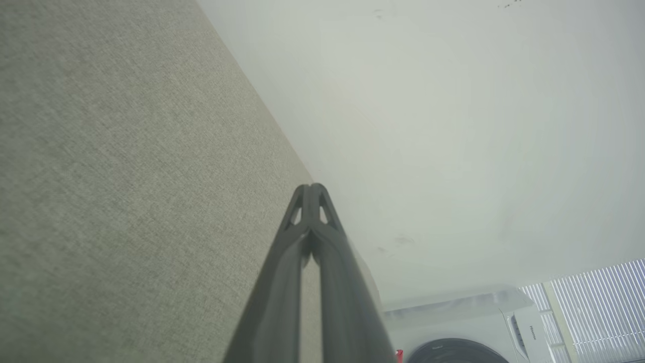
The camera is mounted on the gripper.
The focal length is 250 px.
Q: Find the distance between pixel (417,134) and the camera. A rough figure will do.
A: 65cm
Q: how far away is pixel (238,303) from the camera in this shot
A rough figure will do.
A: 20cm
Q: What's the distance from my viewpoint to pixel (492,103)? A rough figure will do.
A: 59cm
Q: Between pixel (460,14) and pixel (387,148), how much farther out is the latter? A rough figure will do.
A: 18cm
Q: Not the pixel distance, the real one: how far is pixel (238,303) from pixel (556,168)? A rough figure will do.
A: 89cm
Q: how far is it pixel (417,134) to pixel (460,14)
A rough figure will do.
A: 27cm
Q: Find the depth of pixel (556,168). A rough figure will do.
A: 69cm
